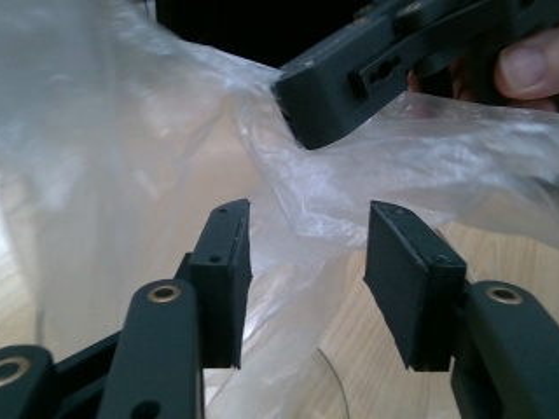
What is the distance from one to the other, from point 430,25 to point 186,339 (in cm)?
10.9

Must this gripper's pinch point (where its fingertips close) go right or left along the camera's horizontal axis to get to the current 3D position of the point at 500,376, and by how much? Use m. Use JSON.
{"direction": "right", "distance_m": 0.025}

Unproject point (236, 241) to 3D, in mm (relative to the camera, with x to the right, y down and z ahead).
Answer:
(-10, 7, 84)

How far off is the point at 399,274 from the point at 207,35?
5.482 ft

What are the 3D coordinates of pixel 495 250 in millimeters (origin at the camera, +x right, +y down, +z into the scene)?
(228, 43, 401)

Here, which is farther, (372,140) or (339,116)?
(372,140)

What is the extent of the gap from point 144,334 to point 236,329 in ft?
0.08

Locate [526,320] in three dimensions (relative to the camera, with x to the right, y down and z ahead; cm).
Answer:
(4.1, 1.9, 6.3)

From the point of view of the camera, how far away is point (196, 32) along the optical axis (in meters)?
1.51

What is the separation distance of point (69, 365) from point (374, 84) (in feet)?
0.34

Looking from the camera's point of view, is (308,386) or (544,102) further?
(308,386)

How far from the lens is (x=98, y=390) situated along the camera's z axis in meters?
0.06

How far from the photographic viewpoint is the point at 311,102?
10.8 centimetres

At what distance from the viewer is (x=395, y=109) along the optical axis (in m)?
0.16

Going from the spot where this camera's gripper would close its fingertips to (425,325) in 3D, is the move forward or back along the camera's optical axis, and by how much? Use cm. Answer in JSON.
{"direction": "back", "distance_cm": 3.7}

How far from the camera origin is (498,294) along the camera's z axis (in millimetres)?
71

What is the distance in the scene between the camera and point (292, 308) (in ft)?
1.04

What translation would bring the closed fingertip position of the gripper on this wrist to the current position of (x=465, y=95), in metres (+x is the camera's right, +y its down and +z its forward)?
(0.067, -0.054, 0.041)

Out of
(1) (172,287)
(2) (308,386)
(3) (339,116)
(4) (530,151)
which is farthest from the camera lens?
(2) (308,386)

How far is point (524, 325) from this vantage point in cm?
6.2

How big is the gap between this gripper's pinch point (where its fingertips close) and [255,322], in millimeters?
208

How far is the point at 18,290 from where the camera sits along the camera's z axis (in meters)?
0.29

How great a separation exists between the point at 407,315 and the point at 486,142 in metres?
0.10

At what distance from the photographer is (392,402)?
272 millimetres

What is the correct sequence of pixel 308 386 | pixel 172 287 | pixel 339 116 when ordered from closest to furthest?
pixel 172 287 → pixel 339 116 → pixel 308 386

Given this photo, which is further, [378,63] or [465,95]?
[465,95]
